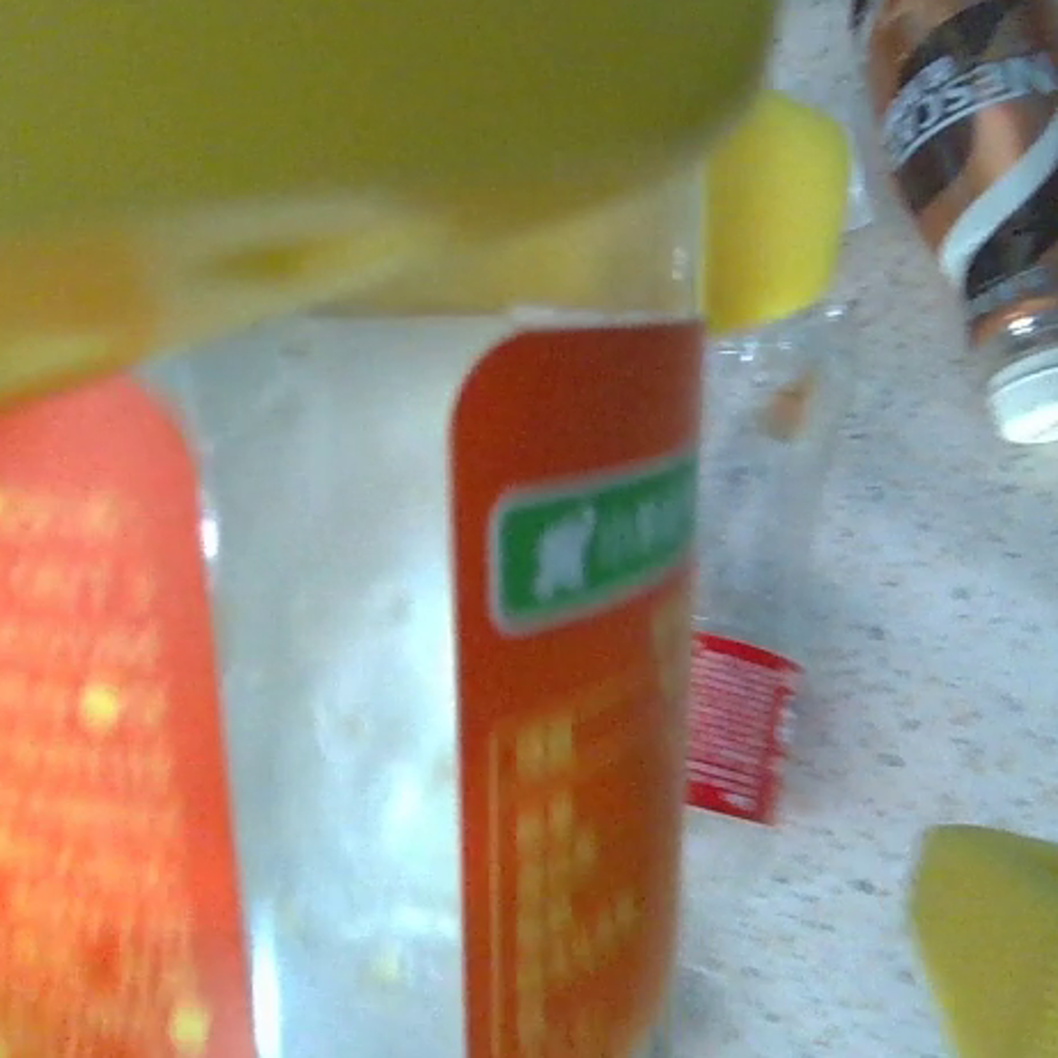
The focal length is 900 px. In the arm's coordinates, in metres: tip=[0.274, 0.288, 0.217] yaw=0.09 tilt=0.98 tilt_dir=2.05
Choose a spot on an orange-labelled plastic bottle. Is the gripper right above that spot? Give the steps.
Orange-labelled plastic bottle: at (322, 671)
Going straight down, the gripper lands at: (496, 873)
Error right in the image ≈ 0.021 m (measured parallel to the ground, though from here the point appears left of the landing spot)
Error up in the image ≈ 0.006 m
Image right, in the arm's axes = (cos(yaw), sin(yaw)) = (cos(0.09), sin(0.09)) = (0.996, 0.090)
Image up, in the arm's axes = (-sin(yaw), cos(yaw)) = (-0.090, 0.996)
Move = error right · image right + error up · image up = 0.021 · (0.996, 0.090) + 0.006 · (-0.090, 0.996) = (0.020, 0.008) m
Target = tip + move = (0.274, 0.288) + (0.020, 0.008) = (0.294, 0.296) m
Distance to move = √(0.020² + 0.008²) = 0.022 m
Lined up (within 0.02 m)? 0.022 ≥ 0.02, so no
